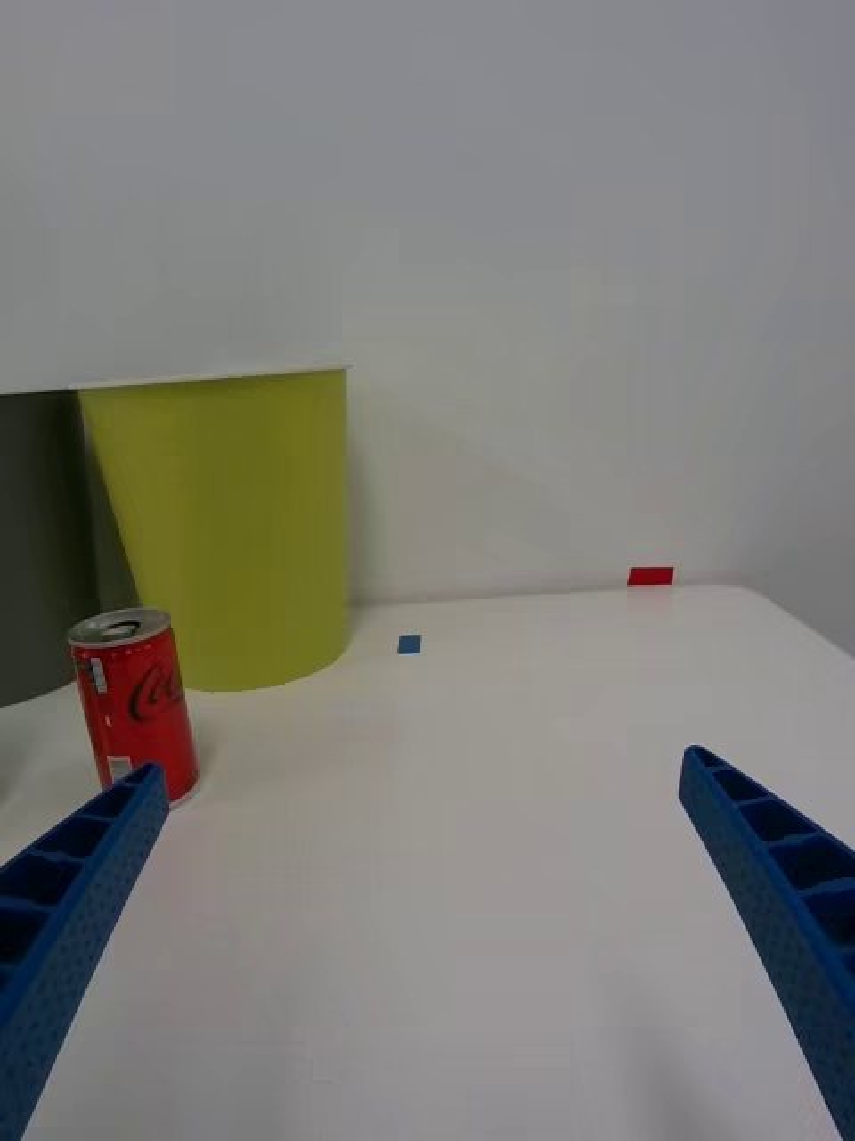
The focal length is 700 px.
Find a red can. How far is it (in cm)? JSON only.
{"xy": [130, 701], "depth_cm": 36.1}
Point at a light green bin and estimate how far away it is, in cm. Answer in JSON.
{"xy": [221, 525], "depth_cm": 48.3}
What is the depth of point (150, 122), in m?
0.55
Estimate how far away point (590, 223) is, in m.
0.58
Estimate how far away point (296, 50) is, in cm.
53.2
